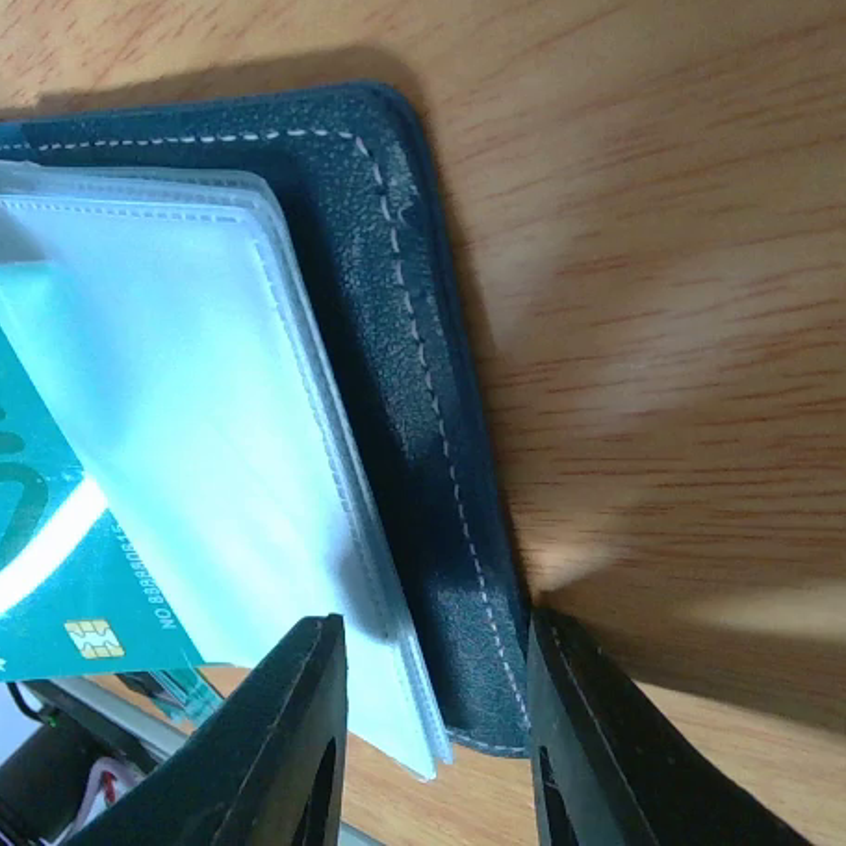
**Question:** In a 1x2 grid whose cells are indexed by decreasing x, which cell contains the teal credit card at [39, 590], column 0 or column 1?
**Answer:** column 1

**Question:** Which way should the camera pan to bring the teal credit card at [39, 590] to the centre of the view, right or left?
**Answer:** left

